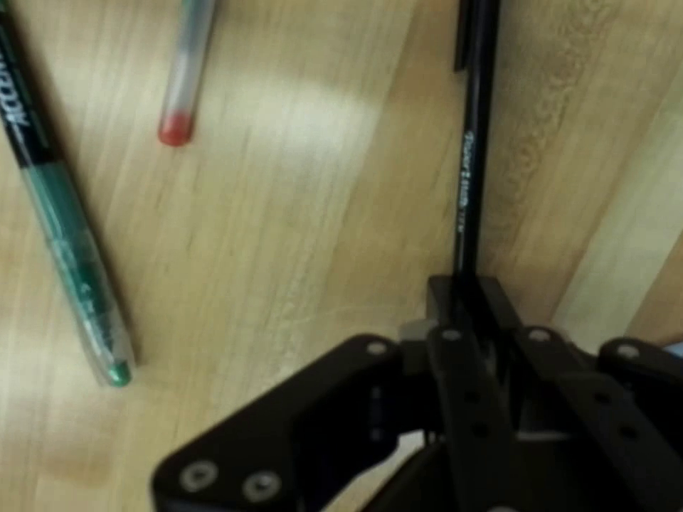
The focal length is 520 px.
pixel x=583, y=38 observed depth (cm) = 14.8
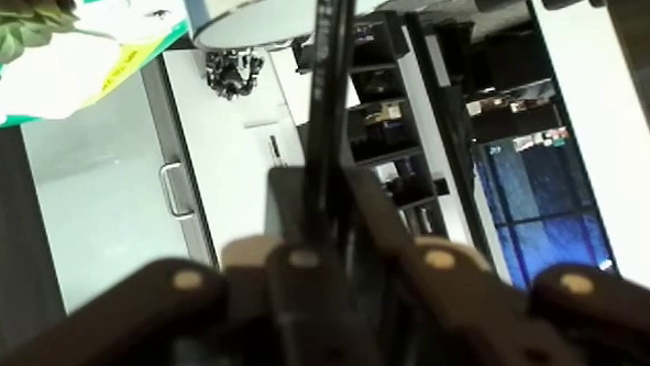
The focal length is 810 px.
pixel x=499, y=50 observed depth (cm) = 585.9
